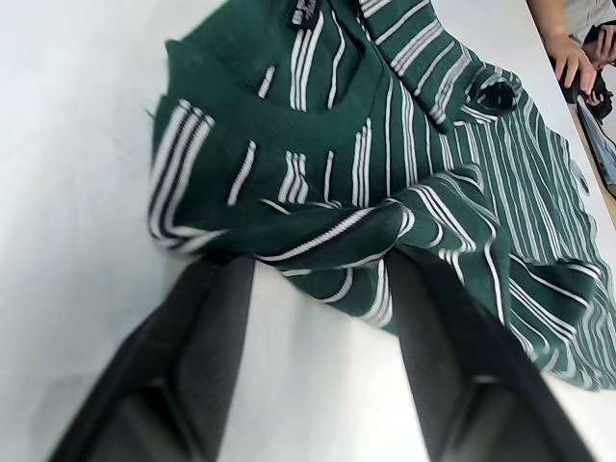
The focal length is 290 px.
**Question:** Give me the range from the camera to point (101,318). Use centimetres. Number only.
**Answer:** 8.0

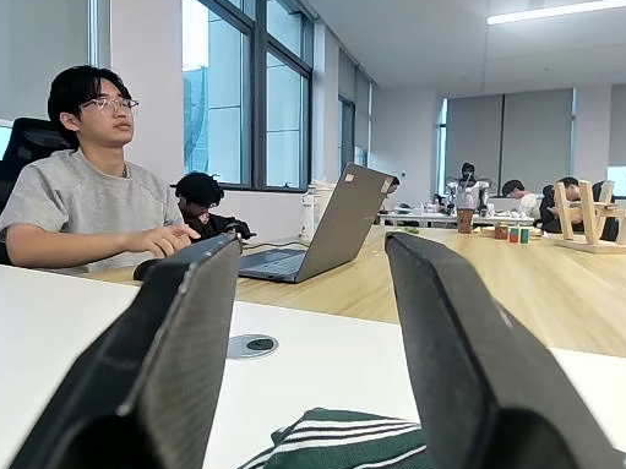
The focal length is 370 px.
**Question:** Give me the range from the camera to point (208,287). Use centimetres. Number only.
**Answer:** 7.6

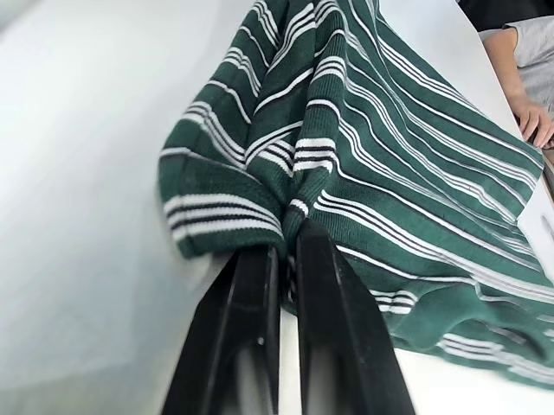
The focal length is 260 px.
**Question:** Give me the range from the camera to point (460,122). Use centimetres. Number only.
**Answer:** 23.9

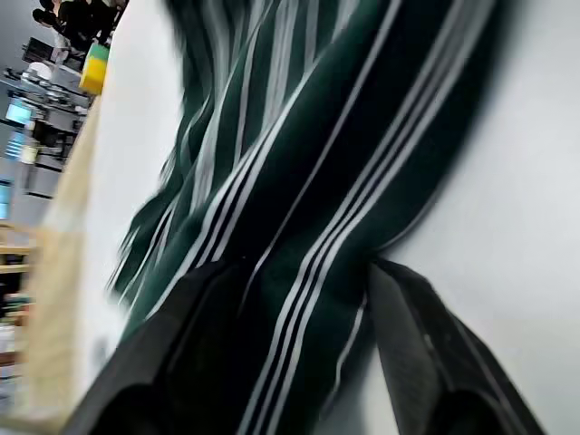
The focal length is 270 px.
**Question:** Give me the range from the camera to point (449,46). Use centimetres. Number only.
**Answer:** 8.9

